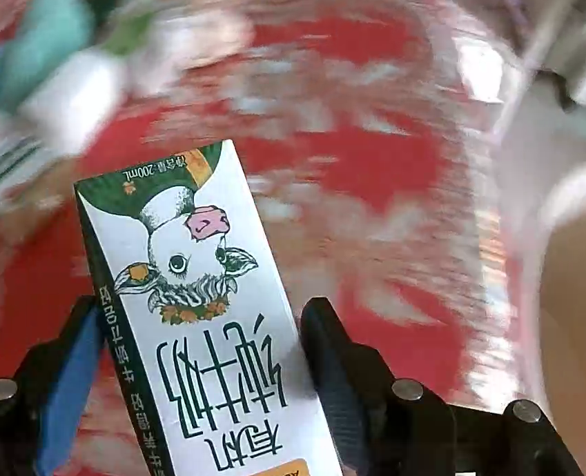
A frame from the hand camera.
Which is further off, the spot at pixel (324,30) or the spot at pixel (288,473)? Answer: The spot at pixel (324,30).
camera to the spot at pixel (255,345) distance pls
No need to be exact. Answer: 11 cm.
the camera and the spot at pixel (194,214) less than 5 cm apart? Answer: No.
